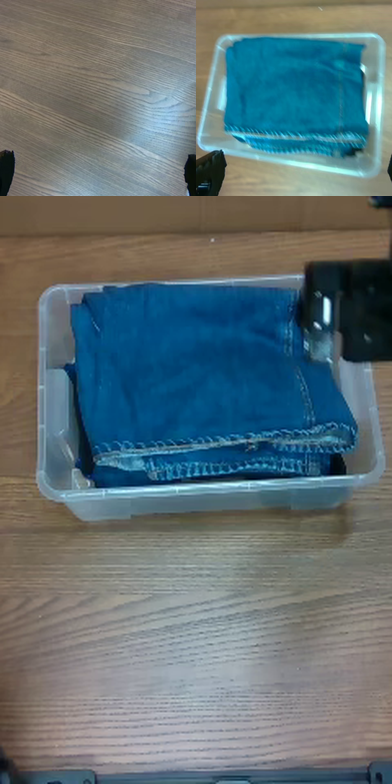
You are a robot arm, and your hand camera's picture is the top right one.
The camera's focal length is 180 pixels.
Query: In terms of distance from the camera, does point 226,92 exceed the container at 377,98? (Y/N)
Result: Y
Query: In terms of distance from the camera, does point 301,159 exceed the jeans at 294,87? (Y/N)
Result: Y
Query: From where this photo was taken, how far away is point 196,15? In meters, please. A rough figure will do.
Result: 0.69 m, roughly.
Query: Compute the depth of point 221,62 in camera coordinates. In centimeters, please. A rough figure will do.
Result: Somewhere near 46 cm.
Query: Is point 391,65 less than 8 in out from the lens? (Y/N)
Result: N
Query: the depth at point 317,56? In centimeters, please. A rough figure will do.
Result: Roughly 40 cm from the viewpoint.
